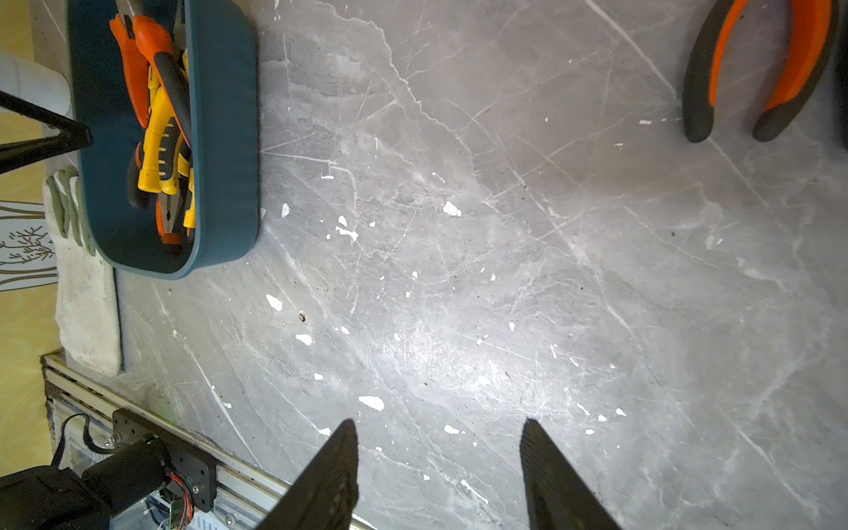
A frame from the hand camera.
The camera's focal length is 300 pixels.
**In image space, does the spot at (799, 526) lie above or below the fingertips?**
below

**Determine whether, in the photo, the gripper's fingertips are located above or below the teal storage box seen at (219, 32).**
below

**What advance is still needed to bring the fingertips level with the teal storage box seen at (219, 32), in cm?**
roughly 22.3 cm

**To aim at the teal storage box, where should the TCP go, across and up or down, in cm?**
17.1 cm left, 13.7 cm up

